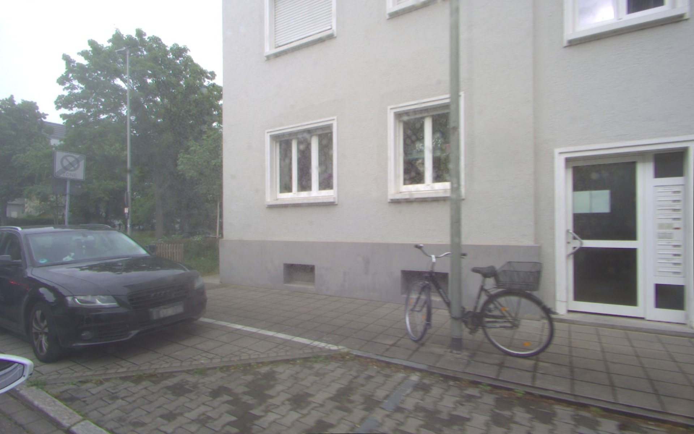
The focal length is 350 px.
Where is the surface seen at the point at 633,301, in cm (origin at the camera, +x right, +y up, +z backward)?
(379, -99, -471)

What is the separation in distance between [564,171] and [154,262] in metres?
5.79

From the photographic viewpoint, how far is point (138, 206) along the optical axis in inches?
1186

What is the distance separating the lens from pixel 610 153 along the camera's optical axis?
4725 mm

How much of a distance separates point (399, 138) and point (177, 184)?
91.7 ft

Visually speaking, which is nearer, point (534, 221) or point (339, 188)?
point (534, 221)

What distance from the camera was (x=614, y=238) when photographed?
4859 millimetres

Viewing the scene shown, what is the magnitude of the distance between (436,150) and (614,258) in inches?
121

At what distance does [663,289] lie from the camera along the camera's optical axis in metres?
4.57

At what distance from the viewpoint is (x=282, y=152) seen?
818 centimetres

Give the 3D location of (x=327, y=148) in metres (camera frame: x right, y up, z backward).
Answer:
(-0.42, 1.55, -7.64)

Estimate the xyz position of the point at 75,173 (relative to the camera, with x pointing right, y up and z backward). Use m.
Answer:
(-6.43, 1.13, -8.40)

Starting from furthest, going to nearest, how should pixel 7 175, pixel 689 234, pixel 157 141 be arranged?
pixel 7 175 > pixel 157 141 > pixel 689 234

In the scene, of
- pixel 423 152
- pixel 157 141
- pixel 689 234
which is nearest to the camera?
pixel 689 234

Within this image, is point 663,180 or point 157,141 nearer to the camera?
point 663,180

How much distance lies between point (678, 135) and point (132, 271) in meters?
6.84

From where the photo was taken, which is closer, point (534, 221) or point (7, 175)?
point (534, 221)

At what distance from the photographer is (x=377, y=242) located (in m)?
6.29

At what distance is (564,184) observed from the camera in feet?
16.4

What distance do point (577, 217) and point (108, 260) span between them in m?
6.47

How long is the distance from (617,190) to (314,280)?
5259mm

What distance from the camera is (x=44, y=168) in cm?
2574

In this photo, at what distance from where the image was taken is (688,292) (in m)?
4.38
